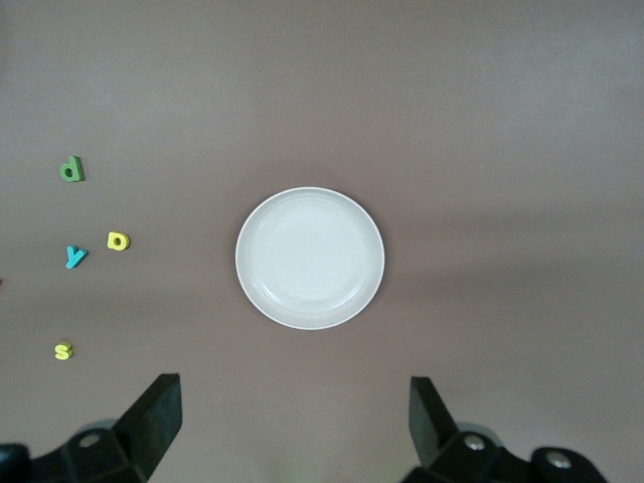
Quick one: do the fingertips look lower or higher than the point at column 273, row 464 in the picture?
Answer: In the picture, the fingertips appear higher than the point at column 273, row 464.
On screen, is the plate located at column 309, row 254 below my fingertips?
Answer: No.
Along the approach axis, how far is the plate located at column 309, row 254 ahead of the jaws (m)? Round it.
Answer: The plate located at column 309, row 254: 0.38 metres.
